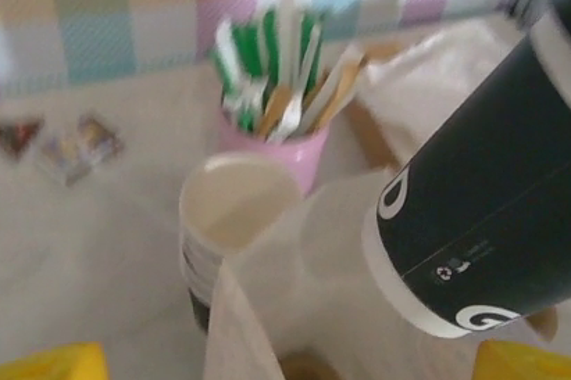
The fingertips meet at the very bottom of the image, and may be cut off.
**Question:** What forward advance puts the fingertips level with the white cup at (235, 192)?
[1] 16 centimeters
[2] 62 centimeters
[3] 31 centimeters
[4] 8 centimeters
**Answer:** 3

**Question:** lateral offset of the white cup at (235, 192) from the gripper fingers?
[1] 4 centimeters to the right
[2] 4 centimeters to the left
**Answer:** 2

